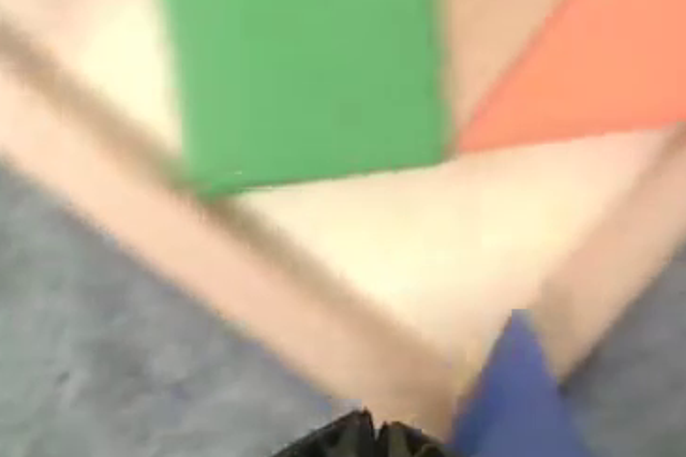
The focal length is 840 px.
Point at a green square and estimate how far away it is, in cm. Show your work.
Location: (302, 17)
Edges: (175, 54), (437, 23)
Size in pixels = √((437 - 175)² + (54 - 23)²) = 264 px
Actual size ≈ 3.6 cm
Distance from the camera = focal length × actual size / size in pixels = 840 × 3.6 / 264 = 11.5 cm
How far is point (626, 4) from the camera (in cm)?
11.9
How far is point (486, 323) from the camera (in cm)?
13.3
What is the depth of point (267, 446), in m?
0.139
